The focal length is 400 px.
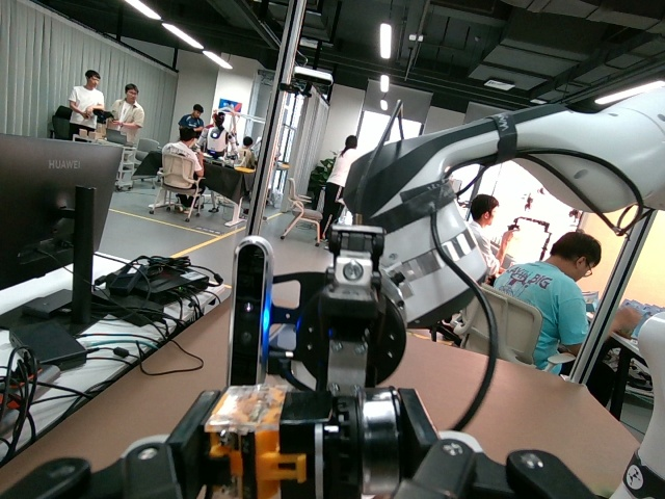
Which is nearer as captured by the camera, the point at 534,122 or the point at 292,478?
the point at 292,478

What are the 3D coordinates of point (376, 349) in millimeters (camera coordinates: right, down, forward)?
(32, 76, 321)

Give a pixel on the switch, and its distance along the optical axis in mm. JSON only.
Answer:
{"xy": [254, 442], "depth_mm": 123}

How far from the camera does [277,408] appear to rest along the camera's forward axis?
0.443ft

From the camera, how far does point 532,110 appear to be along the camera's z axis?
0.453 m

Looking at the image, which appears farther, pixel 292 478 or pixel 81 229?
pixel 81 229

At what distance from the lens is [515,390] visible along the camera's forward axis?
1237 mm

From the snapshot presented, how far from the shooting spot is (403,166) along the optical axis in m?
0.417

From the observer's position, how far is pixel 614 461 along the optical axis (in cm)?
96.7

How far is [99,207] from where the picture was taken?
3.640 ft

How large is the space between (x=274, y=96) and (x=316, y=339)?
109.8cm

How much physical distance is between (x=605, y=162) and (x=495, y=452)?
27.85 inches

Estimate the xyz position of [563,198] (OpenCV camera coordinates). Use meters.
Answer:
(0.280, -0.069, 0.492)

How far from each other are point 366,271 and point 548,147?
0.976 feet

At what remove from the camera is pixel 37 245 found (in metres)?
0.893

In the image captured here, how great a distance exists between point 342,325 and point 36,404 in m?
0.694

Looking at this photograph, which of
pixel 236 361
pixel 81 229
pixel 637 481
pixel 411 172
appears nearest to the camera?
pixel 236 361

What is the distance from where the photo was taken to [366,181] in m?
0.417
